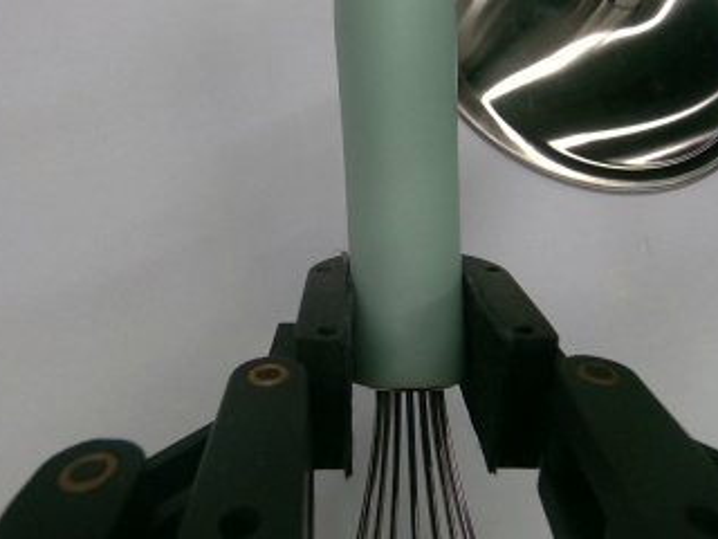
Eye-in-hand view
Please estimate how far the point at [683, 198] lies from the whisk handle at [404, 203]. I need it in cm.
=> 14.6
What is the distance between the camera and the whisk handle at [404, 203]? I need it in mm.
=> 86
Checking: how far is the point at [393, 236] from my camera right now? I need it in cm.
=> 8.7
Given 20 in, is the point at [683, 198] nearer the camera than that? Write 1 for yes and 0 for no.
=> 1
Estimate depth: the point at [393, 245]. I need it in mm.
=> 88
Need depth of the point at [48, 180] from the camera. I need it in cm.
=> 15.5
